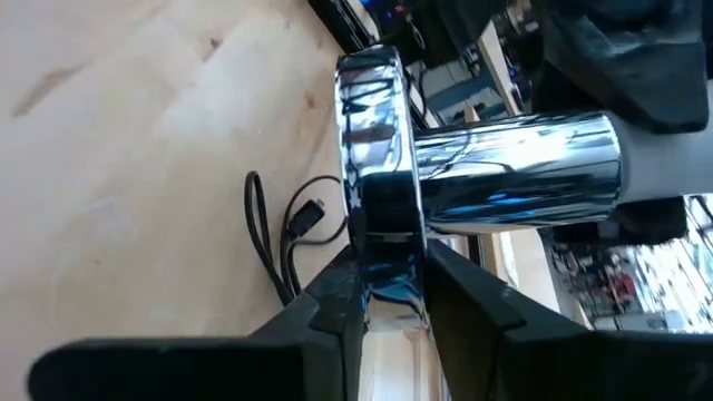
From the camera's viewpoint, the farther of the spot at 21,365 and the spot at 166,215 is the spot at 166,215.
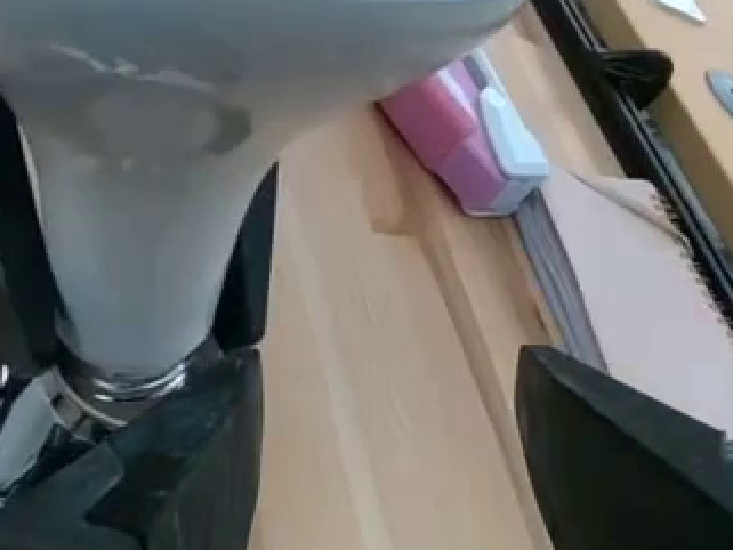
From the camera's viewpoint, the farther of the spot at 35,510 and the spot at 446,480 is the spot at 446,480.
